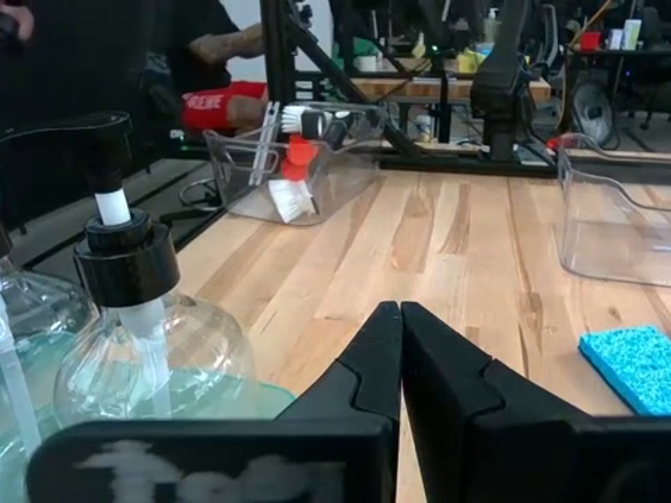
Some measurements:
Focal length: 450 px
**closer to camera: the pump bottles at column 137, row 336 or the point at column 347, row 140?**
The pump bottles at column 137, row 336.

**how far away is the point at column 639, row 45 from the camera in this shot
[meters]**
3.287 m.

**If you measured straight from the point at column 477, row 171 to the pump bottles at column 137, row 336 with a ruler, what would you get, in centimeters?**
64.1 cm.

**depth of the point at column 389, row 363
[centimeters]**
7.3 cm.

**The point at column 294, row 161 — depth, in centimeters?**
54.5 cm.

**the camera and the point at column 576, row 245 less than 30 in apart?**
Yep.

